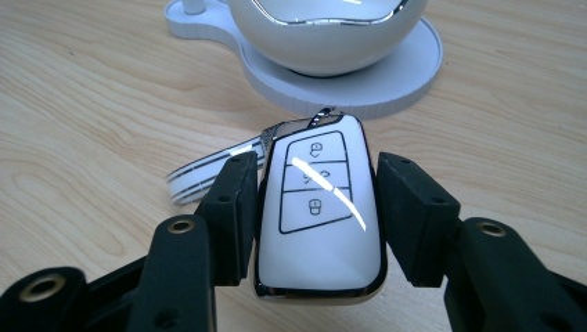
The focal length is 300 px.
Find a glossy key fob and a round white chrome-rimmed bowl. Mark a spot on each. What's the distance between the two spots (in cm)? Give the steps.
Glossy key fob: pixel (320, 259), depth ≈ 8.3 cm
Round white chrome-rimmed bowl: pixel (324, 38), depth ≈ 16.9 cm
Offset across the image ≈ 9.8 cm
Depth offset = 16.9 - 8.3 = 8.6 cm
Straight-line distance = √(offset across the image² + depth offset²) = √(9.8² + 8.6²) = 13.0 cm
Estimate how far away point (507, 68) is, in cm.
25.0
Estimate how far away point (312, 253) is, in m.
0.084
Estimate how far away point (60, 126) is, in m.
0.221
